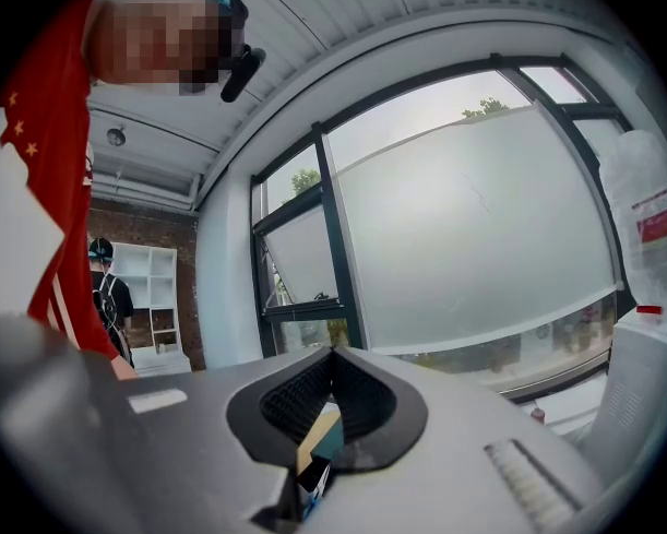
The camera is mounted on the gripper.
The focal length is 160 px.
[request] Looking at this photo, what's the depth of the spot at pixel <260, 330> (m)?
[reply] 1.315 meters.
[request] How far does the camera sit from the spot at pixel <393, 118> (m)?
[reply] 0.871 meters.
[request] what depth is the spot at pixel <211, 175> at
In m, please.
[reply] 1.471 meters.
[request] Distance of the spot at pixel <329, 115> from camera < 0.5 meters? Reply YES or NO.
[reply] NO.
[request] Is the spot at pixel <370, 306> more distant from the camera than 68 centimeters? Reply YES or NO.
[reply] YES.
